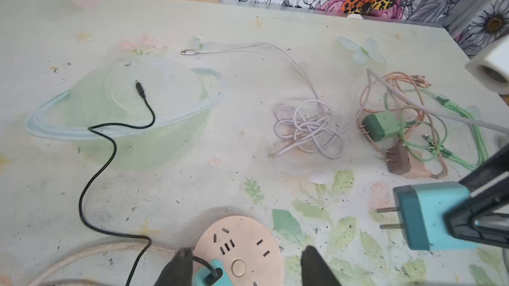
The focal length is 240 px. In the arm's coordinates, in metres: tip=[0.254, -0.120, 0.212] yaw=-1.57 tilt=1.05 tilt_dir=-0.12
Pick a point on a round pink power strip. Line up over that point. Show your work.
Round pink power strip: pixel (238, 242)
Going straight down, the gripper lands at: (216, 278)
Error right in the image ≈ 0.026 m
Error up in the image ≈ 0.034 m
Image right, in the arm's axes = (cos(yaw), sin(yaw)) = (cos(-1.57), sin(-1.57)) = (0.001, -1.000)
Image up, in the arm's axes = (-sin(yaw), cos(yaw)) = (1.000, 0.001)
Move = error right * image right + error up * image up = 0.026 * (0.001, -1.000) + 0.034 * (1.000, 0.001) = (0.034, -0.026) m
New position = tip + move = (0.254, -0.120) + (0.034, -0.026) = (0.288, -0.146) m
Length of the move = sqrt(0.034^2 + (-0.026)^2) = 0.043 m
Lined up before moving (within 0.02 m)? 0.043 >= 0.02, so no
